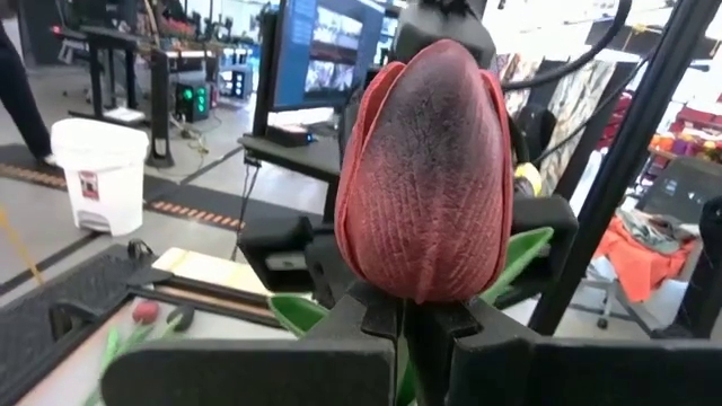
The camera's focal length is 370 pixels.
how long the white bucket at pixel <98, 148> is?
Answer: approximately 0.64 m
